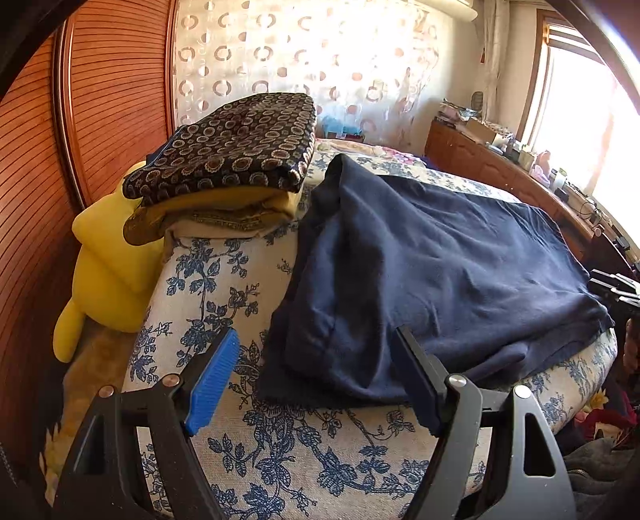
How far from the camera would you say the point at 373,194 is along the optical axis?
0.714 feet

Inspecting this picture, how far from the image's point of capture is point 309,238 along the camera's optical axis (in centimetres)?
20.4

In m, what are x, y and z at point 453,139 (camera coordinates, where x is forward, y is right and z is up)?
(1.637, 1.164, 1.095)

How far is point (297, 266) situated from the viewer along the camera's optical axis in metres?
0.19

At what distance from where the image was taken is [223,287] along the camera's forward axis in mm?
173

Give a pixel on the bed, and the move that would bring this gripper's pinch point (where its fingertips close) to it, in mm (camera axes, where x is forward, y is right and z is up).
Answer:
(224, 271), offset (53, -70, 33)

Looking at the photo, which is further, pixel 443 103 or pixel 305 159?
pixel 443 103

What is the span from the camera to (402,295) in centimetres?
15.3

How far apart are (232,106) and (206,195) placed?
0.25m

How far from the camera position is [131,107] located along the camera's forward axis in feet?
1.80

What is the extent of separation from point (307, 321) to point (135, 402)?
0.299 feet

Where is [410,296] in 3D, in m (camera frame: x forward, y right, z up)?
(0.153, 0.062, -0.017)

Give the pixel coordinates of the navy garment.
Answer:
(431, 256)

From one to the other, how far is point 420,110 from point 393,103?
0.29 metres

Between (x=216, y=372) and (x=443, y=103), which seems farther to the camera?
(x=443, y=103)

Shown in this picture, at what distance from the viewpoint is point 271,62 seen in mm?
1398

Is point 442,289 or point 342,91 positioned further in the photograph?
point 342,91

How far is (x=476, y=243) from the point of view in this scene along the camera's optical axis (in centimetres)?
22.9

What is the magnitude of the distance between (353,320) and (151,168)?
0.739ft
